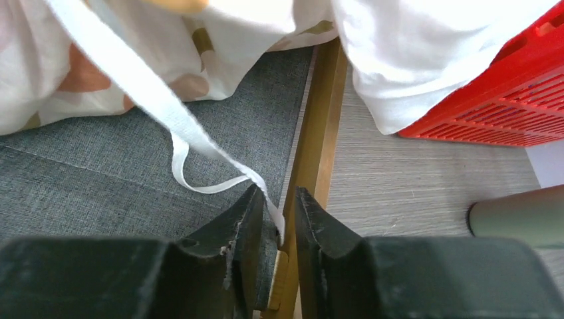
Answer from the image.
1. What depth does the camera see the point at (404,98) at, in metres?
0.128 metres
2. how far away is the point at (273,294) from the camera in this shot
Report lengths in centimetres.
15.9 centimetres
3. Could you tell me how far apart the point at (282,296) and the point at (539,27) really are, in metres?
0.247 metres
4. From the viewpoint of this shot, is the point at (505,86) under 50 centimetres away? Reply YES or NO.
YES
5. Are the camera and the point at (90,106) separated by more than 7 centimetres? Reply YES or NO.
YES
